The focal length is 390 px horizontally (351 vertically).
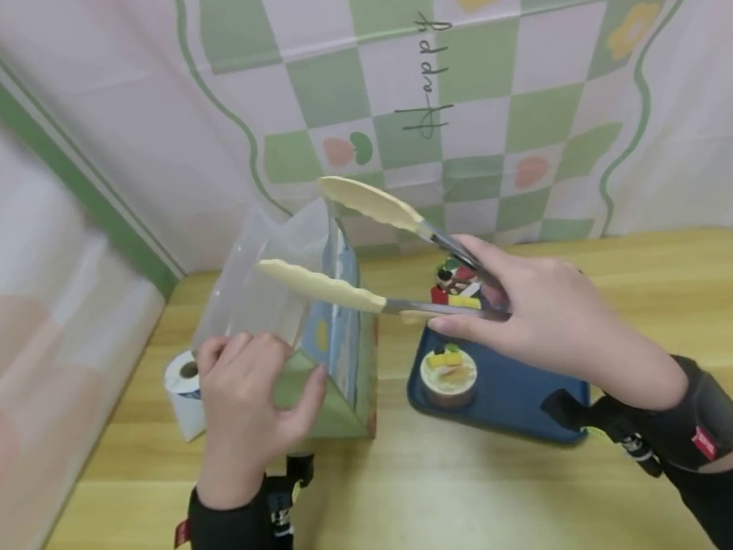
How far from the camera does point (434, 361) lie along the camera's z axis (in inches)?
18.60

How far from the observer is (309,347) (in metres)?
0.311

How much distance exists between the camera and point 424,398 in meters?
0.510

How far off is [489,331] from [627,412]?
0.107 m

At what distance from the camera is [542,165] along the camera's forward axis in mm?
542

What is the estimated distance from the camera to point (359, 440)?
49.6 centimetres

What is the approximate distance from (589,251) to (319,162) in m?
0.470

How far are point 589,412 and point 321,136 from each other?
44.5 centimetres

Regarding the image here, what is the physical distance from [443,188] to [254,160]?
277mm

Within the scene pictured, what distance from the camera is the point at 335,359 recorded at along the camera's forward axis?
360 millimetres

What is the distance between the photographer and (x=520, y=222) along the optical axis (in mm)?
642

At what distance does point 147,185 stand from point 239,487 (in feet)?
1.698

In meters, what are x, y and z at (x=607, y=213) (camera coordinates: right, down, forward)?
(0.388, -0.110, 0.615)

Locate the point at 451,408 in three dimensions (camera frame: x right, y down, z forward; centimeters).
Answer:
(10.9, 19.1, 49.9)

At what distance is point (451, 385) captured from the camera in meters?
0.452

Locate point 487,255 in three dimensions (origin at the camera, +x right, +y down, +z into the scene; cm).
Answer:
(8.8, -1.6, 27.9)

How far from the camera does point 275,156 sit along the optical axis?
538mm

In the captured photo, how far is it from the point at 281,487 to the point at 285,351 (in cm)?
13.5
